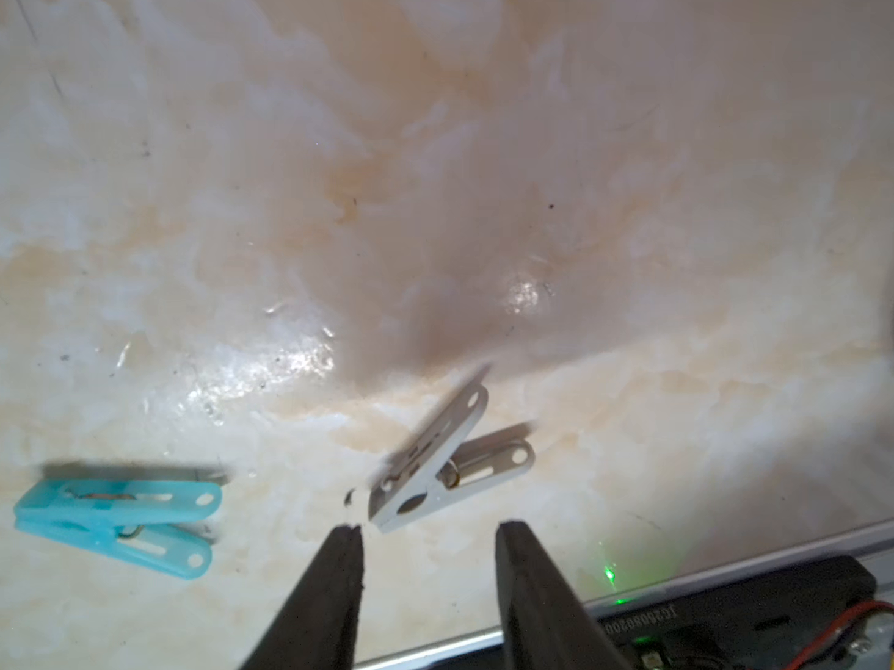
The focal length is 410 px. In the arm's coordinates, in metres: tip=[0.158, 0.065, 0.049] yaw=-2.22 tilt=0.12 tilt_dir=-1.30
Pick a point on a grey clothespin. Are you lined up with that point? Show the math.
Grey clothespin: at (437, 465)
Where the gripper would land: (414, 452)
Gap right in the picture ~ 0.006 m
Gap up in the picture ~ -0.002 m
Picture right, in the arm's axes = (cos(yaw), sin(yaw)) = (cos(-2.22), sin(-2.22)) = (-0.605, -0.797)
Picture up, in the arm's axes = (-sin(yaw), cos(yaw)) = (0.797, -0.605)
Move = gap right * picture right + gap up * picture up = 0.006 * (-0.605, -0.797) + (-0.002) * (0.797, -0.605) = (-0.005, -0.004) m
Goal = tip + move = (0.158, 0.065) + (-0.005, -0.004) = (0.153, 0.061) m
Distance to move = sqrt((-0.005)**2 + (-0.004)**2) = 0.006 m
Lined up (within 0.02 m)? 0.006 < 0.02, so yes
